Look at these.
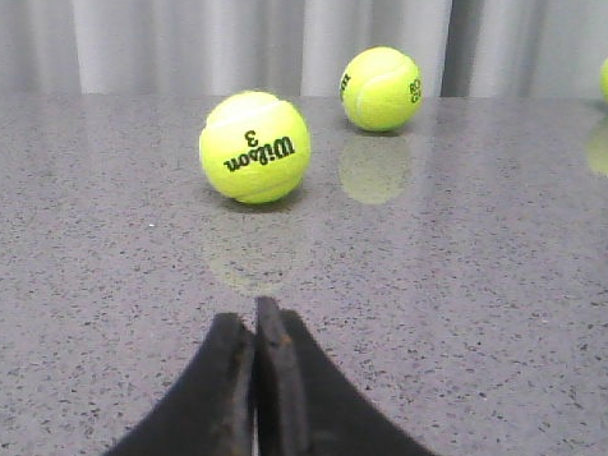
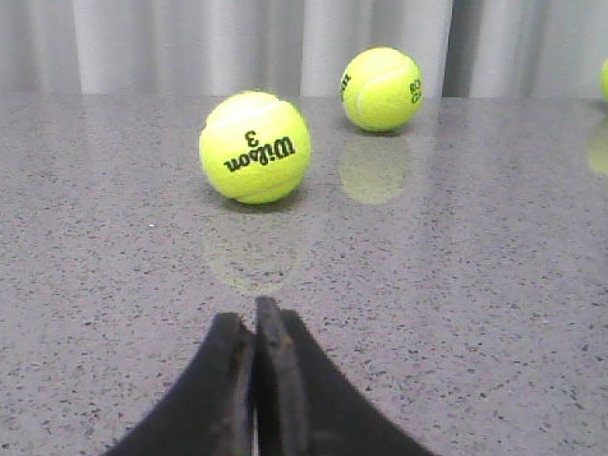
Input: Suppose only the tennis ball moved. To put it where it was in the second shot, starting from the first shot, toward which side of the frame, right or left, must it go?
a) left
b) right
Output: a
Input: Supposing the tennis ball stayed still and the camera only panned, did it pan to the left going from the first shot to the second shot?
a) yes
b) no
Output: b
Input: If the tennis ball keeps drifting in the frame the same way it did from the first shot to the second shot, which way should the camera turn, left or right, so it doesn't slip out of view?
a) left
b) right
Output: a
